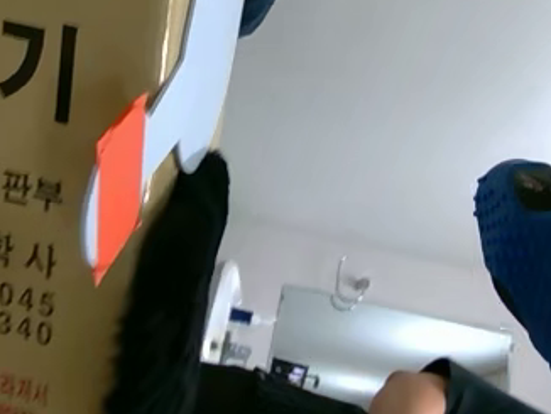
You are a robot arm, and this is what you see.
- Depth estimate for the fur near (158,355), please. Reply in plain English.
- From where the picture was taken, the fur near (158,355) is about 15.3 cm away.
- Depth estimate for the spot at (323,31), please. Reply in plain English.
- From where the picture was taken, the spot at (323,31) is about 152.0 cm away.
- Depth estimate for the spot at (152,409), please. Reply in plain English.
- From where the picture was taken, the spot at (152,409) is about 16.0 cm away.
